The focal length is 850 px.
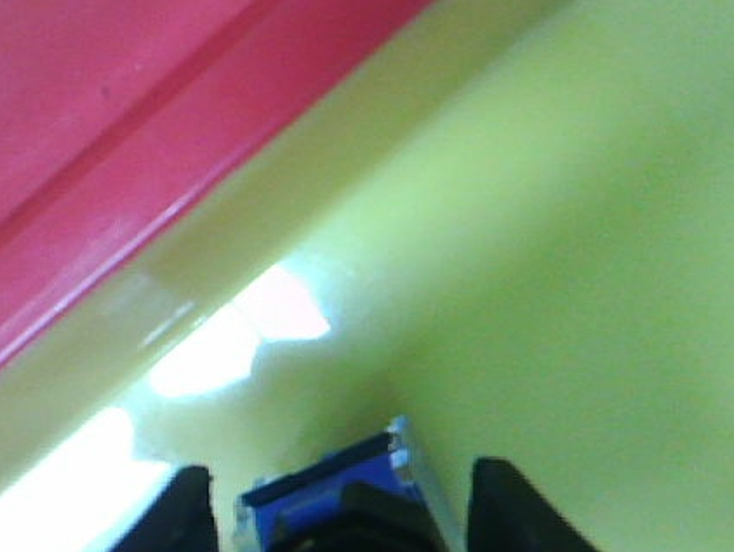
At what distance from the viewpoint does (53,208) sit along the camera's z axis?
125 mm

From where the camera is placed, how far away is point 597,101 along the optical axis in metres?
0.15

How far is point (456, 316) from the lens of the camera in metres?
0.15

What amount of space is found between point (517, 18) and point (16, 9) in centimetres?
8.7

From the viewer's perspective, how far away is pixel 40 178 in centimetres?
15.3

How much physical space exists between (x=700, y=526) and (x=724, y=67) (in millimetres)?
80

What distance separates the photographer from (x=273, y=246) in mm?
152

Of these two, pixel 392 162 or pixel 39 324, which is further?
pixel 392 162

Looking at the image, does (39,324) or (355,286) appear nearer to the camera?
(39,324)

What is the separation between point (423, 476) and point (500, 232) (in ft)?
0.15

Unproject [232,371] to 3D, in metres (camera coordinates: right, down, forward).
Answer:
(-0.025, 0.017, 0.155)

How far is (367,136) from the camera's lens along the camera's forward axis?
144mm

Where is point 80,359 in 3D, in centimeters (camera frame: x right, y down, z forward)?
(-4.7, 1.4, 14.0)

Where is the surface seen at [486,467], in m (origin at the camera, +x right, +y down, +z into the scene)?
(0.015, 0.025, 0.112)

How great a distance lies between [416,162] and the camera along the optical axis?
0.500ft

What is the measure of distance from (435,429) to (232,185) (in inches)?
2.35

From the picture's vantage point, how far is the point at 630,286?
6.02 inches

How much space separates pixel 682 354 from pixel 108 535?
4.30 inches

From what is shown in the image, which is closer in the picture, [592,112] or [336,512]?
[336,512]

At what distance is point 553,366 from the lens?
0.505ft

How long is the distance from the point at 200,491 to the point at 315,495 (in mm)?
23
